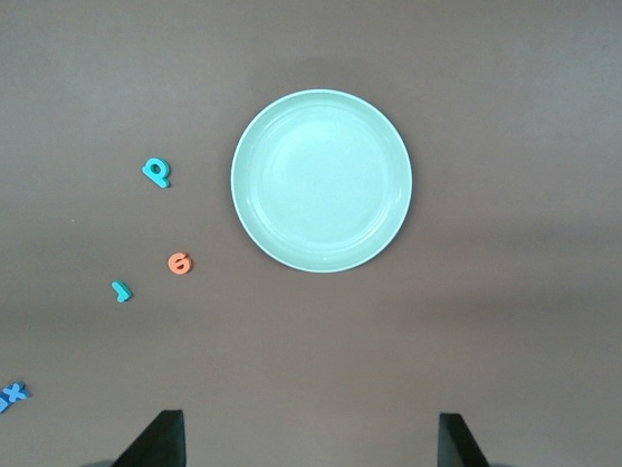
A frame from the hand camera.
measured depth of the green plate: 0.492 m
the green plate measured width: 0.199 m
